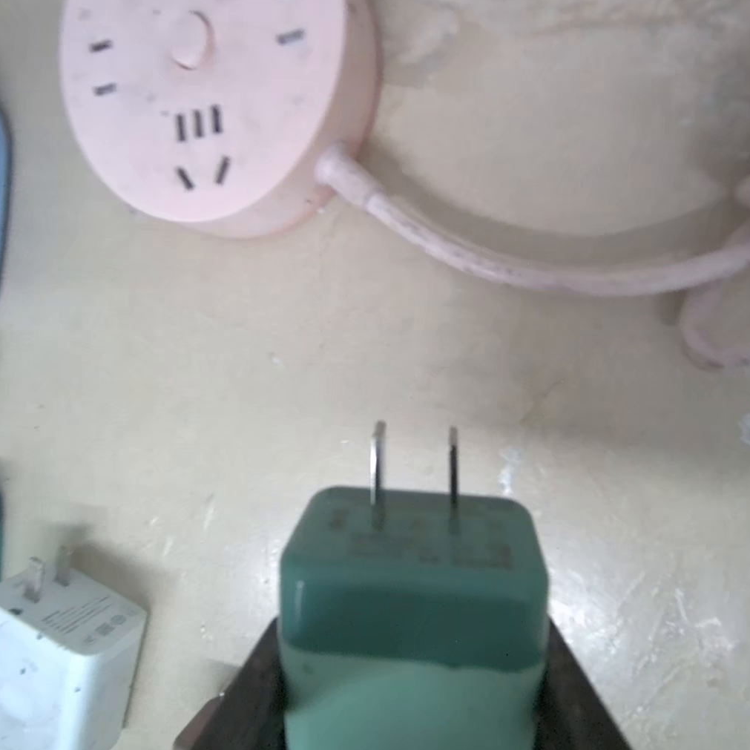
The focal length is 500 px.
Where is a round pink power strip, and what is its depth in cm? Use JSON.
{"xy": [218, 58], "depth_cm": 15.0}
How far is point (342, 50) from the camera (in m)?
0.140
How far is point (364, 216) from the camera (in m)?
0.172
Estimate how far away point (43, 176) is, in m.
0.207
